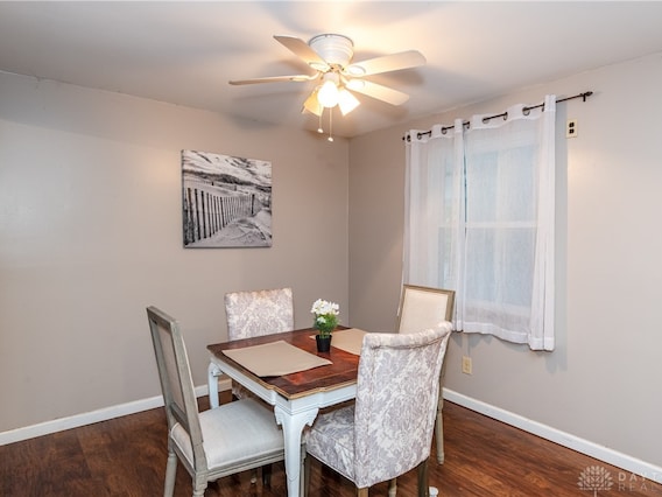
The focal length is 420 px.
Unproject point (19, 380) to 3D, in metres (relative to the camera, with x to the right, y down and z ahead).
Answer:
(-2.00, 0.85, 2.71)

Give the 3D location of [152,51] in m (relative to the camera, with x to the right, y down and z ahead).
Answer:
(-0.98, -1.08, 2.31)

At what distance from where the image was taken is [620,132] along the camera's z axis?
2.41 metres

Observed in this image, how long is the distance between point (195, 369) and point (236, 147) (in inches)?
73.7

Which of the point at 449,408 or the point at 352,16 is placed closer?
the point at 352,16

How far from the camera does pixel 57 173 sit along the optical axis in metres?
2.80

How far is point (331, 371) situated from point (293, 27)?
5.32ft

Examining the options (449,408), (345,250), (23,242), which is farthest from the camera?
(345,250)

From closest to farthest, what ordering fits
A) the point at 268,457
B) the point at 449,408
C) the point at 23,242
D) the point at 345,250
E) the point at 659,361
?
the point at 268,457
the point at 659,361
the point at 23,242
the point at 449,408
the point at 345,250

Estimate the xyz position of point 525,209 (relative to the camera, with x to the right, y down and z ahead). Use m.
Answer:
(1.29, -0.26, 2.79)

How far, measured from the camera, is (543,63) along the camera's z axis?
2454mm

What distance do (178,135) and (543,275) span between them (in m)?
2.81

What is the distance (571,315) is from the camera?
2.64m

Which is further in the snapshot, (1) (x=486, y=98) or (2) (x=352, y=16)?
(1) (x=486, y=98)

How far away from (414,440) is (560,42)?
2.10 meters

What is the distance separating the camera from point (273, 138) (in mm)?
3790

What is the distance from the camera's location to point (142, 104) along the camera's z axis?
310 centimetres

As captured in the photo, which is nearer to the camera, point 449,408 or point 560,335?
point 560,335

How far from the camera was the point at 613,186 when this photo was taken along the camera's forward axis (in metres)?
2.44

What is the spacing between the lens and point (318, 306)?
2.23m

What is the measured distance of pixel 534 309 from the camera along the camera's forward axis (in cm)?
272

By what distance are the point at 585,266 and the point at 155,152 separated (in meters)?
3.07

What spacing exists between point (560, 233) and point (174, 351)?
239 cm
